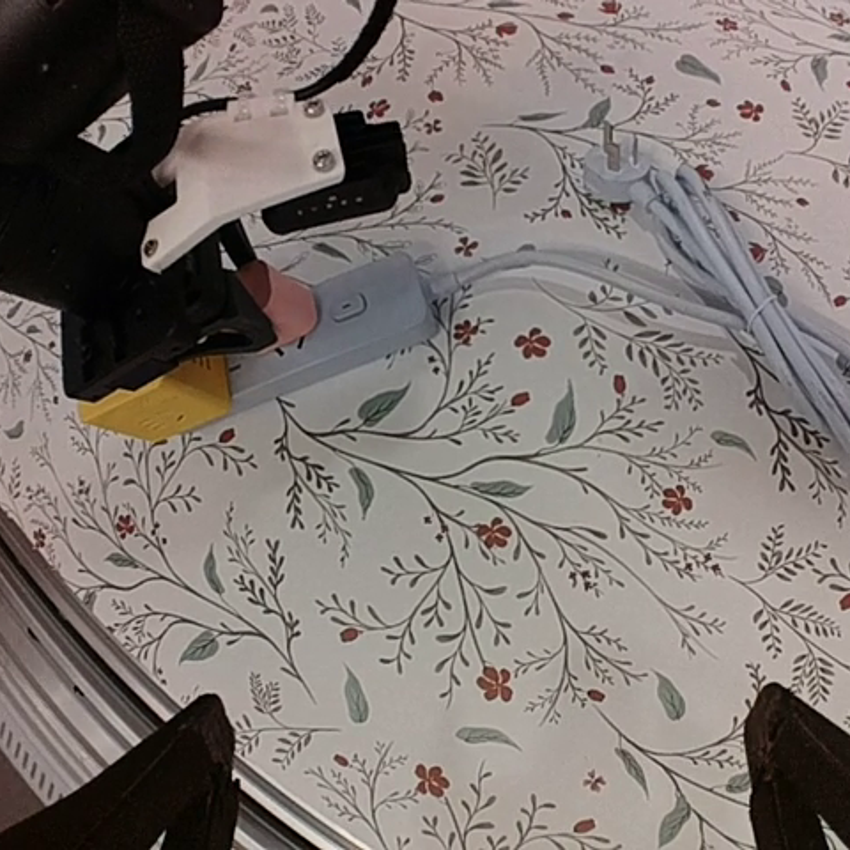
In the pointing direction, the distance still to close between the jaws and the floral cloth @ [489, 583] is 16.2 centimetres.
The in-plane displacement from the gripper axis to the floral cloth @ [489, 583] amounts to 0.3 centimetres to the right and 10.1 centimetres down.
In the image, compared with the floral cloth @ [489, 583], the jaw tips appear lower.
